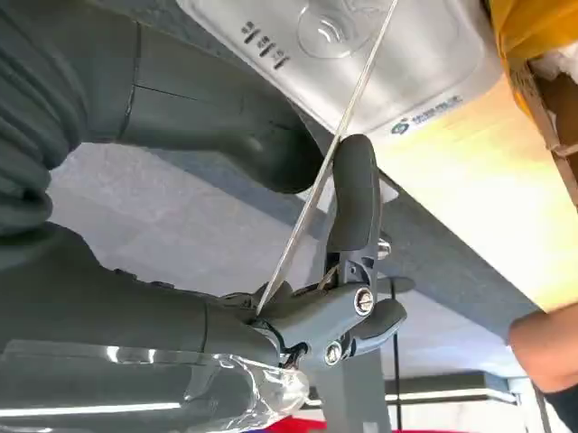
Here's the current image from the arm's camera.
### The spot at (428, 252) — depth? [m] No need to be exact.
2.1

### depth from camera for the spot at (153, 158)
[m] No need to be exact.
1.5

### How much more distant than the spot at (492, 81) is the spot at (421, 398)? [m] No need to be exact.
5.2

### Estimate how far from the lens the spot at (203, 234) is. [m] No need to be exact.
2.1

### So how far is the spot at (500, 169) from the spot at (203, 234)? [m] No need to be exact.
1.9

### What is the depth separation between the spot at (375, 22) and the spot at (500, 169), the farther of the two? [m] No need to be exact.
0.1

